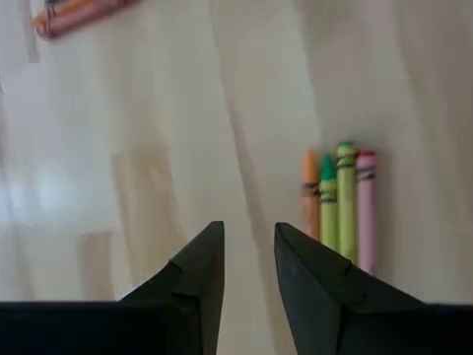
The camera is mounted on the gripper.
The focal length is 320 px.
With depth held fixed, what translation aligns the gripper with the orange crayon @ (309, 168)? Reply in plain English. Relative to where the gripper currently aims, the orange crayon @ (309, 168) lies 35 mm right and 5 mm up.
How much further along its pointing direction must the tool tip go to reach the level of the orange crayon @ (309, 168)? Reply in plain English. The approach-axis offset between the TCP and the orange crayon @ (309, 168) is 60 mm.
